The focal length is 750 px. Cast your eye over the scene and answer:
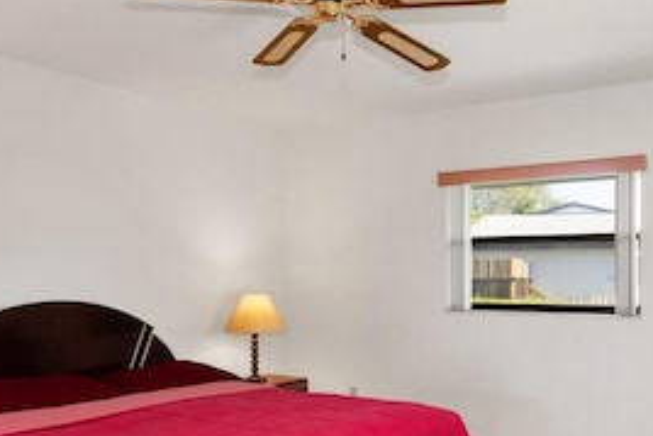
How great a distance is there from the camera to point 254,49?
381 centimetres

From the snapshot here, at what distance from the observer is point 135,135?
468 cm

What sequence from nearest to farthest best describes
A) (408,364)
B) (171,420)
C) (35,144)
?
1. (171,420)
2. (35,144)
3. (408,364)

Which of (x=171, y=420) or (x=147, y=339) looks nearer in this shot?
(x=171, y=420)

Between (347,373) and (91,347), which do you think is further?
(347,373)

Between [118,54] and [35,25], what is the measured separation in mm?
501

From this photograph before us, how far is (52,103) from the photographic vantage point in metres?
4.23

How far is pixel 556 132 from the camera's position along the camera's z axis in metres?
4.60

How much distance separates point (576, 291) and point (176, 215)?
102 inches

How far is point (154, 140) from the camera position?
4.80 metres

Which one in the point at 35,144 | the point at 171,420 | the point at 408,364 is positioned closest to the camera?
the point at 171,420

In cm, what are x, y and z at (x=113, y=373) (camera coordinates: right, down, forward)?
(-120, 89, 423)

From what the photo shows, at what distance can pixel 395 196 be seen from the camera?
5229mm

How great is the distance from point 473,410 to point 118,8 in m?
3.20

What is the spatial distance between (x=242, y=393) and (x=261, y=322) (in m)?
0.97

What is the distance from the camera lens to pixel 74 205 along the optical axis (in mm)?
4300

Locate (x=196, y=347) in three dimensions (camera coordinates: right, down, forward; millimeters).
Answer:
(-862, 871, 4980)

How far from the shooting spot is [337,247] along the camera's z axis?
5.48 meters

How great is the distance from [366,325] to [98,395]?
6.94 ft

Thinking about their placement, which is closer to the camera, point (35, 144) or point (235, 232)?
point (35, 144)

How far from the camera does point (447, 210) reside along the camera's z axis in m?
5.01

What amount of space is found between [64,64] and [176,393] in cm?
184

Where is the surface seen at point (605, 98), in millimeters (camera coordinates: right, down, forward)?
(1648, -691, 4440)
